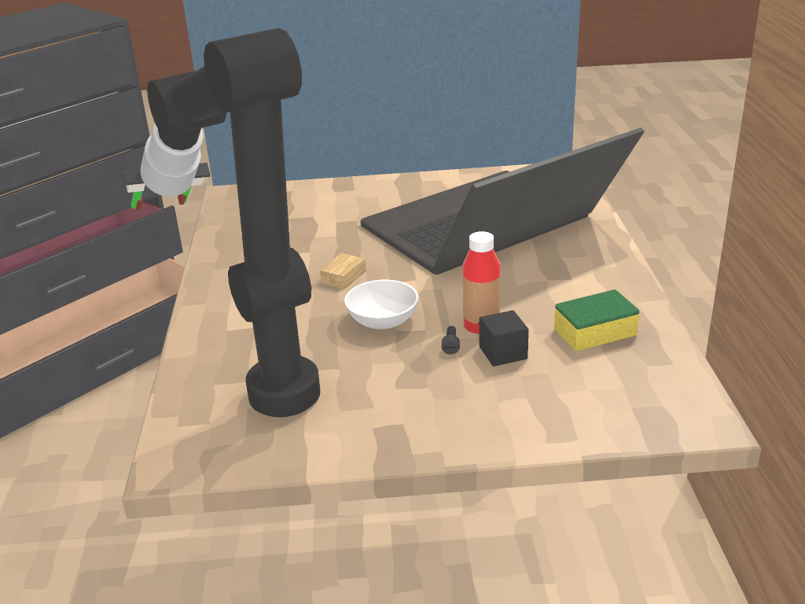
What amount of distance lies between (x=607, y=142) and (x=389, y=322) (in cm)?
39.4

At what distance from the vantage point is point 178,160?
113.2cm

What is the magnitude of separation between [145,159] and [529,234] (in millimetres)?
563

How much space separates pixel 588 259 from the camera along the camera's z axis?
1336 millimetres

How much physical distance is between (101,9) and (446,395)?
3.909 meters

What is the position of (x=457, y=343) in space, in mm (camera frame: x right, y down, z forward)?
(67, 51, 1137)

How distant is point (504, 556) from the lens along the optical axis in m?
1.897

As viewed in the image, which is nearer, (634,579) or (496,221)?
(496,221)

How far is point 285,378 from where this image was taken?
3.433 ft

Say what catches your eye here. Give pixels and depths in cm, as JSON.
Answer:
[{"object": "bowl", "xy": [381, 303], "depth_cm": 124.3}, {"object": "cube", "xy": [503, 338], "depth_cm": 110.3}]

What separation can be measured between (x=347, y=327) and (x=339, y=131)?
0.624 metres

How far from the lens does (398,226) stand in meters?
1.427

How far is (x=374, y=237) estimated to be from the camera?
4.677 ft

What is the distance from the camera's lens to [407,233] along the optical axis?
4.598 ft

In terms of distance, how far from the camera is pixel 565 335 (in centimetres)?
115.5

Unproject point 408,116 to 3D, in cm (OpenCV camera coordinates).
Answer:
(1.1, -34.3, 172.0)

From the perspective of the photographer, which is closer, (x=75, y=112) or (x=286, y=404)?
(x=286, y=404)

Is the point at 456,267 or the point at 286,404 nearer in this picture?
the point at 286,404
